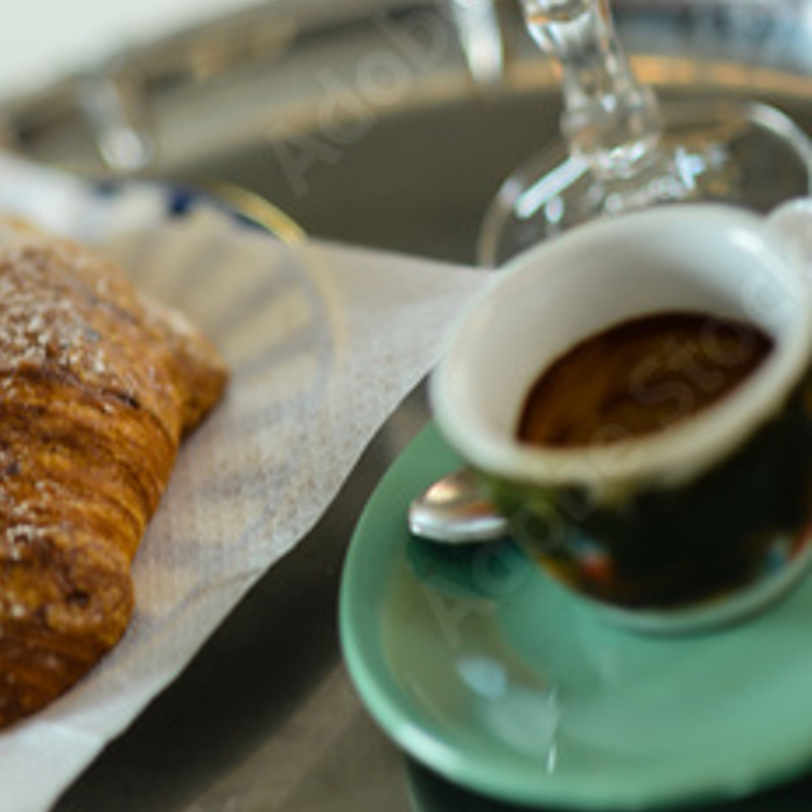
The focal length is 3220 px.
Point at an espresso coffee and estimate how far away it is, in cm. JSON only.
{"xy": [638, 379], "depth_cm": 55.3}
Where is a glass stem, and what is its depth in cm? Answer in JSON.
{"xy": [593, 78], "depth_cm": 66.0}
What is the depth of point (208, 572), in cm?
61.2
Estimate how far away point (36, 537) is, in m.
0.600
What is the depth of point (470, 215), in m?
0.692
